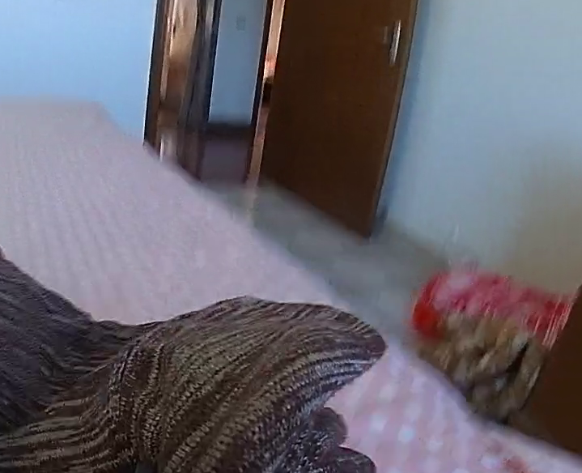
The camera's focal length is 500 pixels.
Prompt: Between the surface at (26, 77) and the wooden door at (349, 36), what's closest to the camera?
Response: The surface at (26, 77).

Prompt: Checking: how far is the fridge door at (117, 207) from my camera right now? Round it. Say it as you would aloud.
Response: Not found.

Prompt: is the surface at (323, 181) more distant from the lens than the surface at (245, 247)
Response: Yes.

